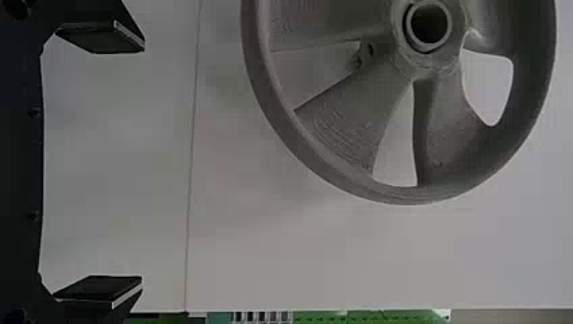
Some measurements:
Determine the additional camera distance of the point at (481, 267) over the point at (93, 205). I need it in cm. 5.8
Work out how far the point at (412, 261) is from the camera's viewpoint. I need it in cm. 36.0
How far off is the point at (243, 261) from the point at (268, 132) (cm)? 15.0
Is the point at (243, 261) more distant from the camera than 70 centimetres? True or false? False
